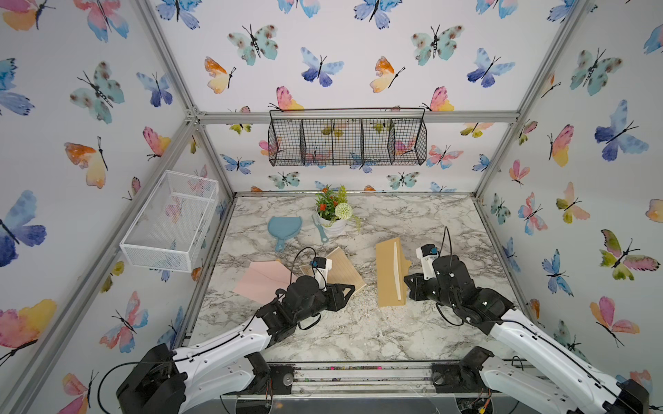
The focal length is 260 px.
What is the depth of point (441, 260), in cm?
61.0
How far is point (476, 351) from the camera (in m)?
0.683
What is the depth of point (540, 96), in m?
0.878
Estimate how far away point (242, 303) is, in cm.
90.5
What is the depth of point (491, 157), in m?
1.111
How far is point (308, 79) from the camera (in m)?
0.878
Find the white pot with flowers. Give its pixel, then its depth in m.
(333, 210), 0.969 m
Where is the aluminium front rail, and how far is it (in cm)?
(402, 379), 76.6 cm
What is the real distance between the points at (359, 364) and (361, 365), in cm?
0.8
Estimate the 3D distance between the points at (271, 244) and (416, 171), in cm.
72.4
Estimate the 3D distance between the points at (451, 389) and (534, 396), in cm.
25.6
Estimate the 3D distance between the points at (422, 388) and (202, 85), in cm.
118.1
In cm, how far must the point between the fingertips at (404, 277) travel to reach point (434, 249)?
14.4
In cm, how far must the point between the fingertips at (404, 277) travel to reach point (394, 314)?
17.5
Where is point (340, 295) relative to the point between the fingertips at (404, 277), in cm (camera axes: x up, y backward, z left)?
-3.1, 7.9, 19.3
